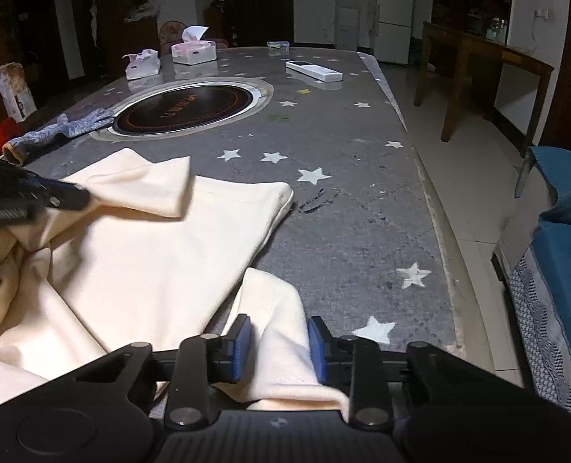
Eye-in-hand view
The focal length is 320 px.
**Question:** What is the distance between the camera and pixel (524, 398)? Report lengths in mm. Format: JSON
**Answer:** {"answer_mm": 49}

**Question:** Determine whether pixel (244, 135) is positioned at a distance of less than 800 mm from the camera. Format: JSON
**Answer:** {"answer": true}

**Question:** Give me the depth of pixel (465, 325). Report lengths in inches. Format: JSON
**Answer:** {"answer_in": 6.8}

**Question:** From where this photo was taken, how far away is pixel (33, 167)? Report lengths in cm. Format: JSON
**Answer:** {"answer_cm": 34.8}

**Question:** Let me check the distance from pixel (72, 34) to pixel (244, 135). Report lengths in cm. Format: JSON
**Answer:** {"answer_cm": 507.8}

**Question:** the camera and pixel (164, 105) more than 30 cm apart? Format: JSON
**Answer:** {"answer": true}

